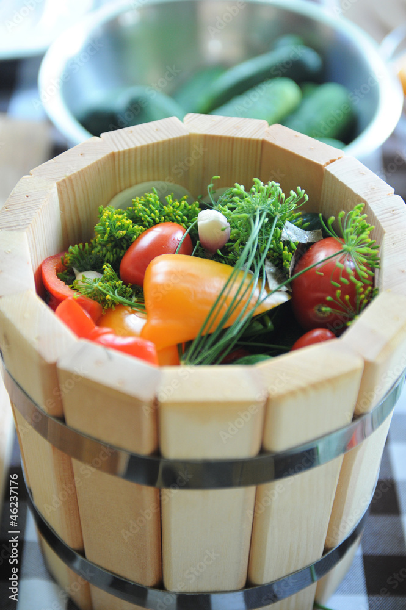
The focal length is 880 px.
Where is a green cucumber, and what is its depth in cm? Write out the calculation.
Pixel: (261, 72)
Opposite edges: (200, 101), (317, 53)
Span in pixels = sqrt((317 - 200)^2 + (101 - 53)^2) = 126 px
Physical span: about 13.1 cm
Distance = focal length * physical span / span in pixels = 880 * 13.1 / 126 = 91.5 cm
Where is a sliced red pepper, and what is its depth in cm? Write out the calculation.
Pixel: (64, 289)
Opposite edges: (42, 263), (96, 321)
Span in pixels = sqrt((96 - 42)^2 + (321 - 263)^2) = 79 px
Physical span: about 5.0 cm
Distance = focal length * physical span / span in pixels = 880 * 5.0 / 79 = 55.7 cm
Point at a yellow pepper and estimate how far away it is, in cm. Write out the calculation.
Pixel: (191, 297)
Opposite edges: (146, 304), (285, 292)
Span in pixels = sqrt((285 - 146)^2 + (304 - 292)^2) = 140 px
Physical span: about 8.2 cm
Distance = focal length * physical span / span in pixels = 880 * 8.2 / 140 = 51.5 cm
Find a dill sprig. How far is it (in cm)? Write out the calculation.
Pixel: (246, 258)
Opposite edges: (209, 363), (271, 182)
Span in pixels = sqrt((271 - 209)^2 + (363 - 182)^2) = 191 px
Physical span: about 11.9 cm
Distance = focal length * physical span / span in pixels = 880 * 11.9 / 191 = 54.8 cm
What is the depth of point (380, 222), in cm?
53.6
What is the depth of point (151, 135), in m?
0.60
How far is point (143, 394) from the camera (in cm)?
44.4
